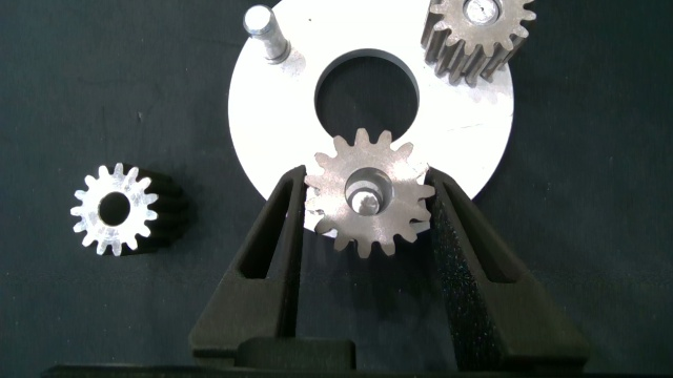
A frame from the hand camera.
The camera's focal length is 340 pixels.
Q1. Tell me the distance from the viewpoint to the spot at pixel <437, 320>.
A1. roughly 159 millimetres

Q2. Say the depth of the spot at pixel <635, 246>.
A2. roughly 156 millimetres

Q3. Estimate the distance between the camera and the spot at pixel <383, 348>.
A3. roughly 160 millimetres

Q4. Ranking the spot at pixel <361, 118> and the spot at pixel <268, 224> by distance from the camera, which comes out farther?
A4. the spot at pixel <361, 118>

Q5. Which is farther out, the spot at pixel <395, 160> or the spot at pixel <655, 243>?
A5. the spot at pixel <655, 243>

